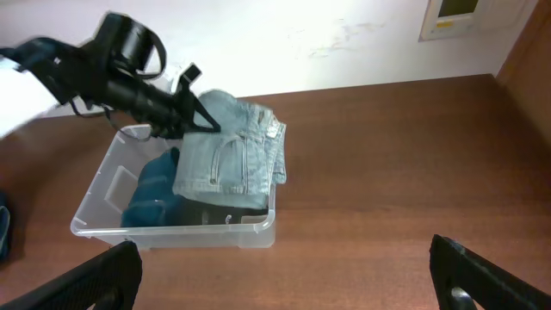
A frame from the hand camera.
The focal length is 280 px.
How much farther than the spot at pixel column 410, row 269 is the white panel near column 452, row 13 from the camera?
The white panel near column 452, row 13 is farther by 15.8 centimeters.
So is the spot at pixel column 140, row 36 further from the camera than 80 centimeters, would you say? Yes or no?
No.
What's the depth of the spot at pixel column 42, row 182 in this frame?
Roughly 79.2 centimeters.
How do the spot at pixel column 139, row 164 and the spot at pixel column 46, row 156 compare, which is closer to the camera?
That would be the spot at pixel column 139, row 164.
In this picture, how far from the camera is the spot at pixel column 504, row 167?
Its depth is about 61.4 centimeters.
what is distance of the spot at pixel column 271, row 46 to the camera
About 76.4 centimeters.
